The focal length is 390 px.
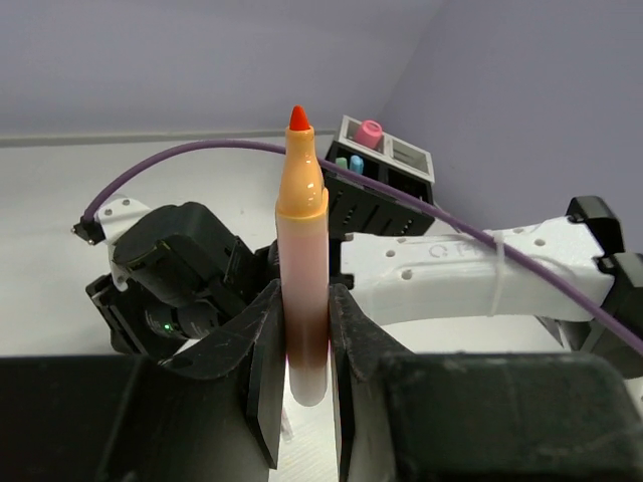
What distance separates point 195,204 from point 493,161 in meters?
0.725

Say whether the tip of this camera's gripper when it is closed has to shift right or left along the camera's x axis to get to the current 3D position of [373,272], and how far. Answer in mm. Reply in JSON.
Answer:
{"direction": "right", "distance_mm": 39}

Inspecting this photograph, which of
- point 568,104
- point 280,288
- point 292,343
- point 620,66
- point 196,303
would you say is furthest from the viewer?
point 568,104

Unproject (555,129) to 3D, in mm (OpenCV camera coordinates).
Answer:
(428, -218, 722)

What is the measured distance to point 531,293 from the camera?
0.268 meters

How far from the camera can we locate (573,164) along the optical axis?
2.336ft

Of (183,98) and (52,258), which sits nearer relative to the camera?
(52,258)

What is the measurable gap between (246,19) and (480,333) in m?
0.663

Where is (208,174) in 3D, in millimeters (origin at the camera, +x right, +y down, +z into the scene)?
(-199, -124, 674)

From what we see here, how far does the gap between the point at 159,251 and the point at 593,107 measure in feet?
2.451

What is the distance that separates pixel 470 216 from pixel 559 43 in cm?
36.5

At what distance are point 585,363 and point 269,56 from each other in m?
0.788

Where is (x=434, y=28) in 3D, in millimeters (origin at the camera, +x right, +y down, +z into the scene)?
(245, -486, 869)

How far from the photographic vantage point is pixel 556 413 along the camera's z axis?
1.29 inches

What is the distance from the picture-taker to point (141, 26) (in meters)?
0.570

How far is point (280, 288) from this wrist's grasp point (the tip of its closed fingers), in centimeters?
2.0

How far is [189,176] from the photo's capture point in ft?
2.142

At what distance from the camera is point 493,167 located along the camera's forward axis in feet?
2.718

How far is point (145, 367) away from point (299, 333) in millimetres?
93

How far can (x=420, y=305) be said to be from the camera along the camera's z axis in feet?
0.924

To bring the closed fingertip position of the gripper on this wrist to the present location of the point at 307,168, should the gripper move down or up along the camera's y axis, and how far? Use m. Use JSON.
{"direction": "up", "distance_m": 0.036}

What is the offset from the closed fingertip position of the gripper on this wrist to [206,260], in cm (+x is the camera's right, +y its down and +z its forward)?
(-7.3, -0.7, 11.2)

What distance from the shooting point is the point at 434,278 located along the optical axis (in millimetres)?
267

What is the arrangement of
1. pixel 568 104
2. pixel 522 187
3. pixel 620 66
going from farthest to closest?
1. pixel 522 187
2. pixel 568 104
3. pixel 620 66

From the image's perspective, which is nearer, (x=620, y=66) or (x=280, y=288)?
(x=280, y=288)

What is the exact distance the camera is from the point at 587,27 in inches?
25.77

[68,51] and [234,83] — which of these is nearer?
[68,51]
